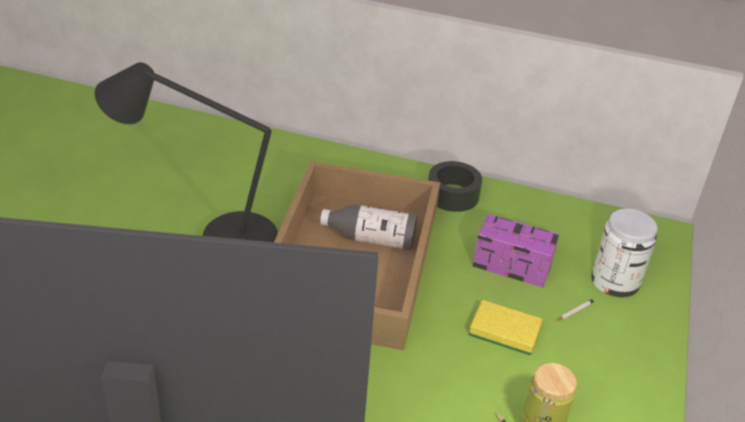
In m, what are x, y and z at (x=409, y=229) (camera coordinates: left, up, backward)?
(-0.069, -0.033, -1.627)

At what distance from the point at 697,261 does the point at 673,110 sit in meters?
1.128

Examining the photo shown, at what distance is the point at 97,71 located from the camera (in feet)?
7.119

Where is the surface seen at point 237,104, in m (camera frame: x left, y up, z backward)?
(0.319, 0.253, -2.098)

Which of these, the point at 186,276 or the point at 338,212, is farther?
the point at 338,212

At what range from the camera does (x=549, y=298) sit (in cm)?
159.5

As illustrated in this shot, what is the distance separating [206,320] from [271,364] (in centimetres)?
9.7

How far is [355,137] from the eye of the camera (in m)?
2.050

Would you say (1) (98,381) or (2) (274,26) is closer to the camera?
(1) (98,381)

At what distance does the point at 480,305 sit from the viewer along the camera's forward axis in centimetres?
153.6

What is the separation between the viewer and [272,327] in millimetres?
1005

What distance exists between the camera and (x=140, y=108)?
1.527 meters

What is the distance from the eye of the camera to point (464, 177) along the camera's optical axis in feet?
5.991

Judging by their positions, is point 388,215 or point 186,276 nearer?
point 186,276

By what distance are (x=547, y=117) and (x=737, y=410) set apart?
3.339 feet

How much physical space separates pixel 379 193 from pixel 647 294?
1.772 feet

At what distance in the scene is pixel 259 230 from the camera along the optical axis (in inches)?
65.62
